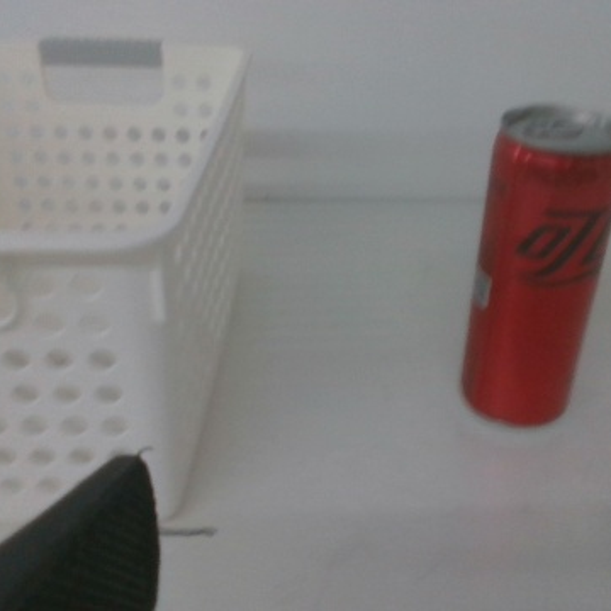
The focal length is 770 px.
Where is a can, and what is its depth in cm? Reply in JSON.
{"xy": [540, 265], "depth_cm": 33.2}
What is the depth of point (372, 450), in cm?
37.2
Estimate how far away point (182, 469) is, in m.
0.332
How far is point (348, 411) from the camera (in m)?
0.397
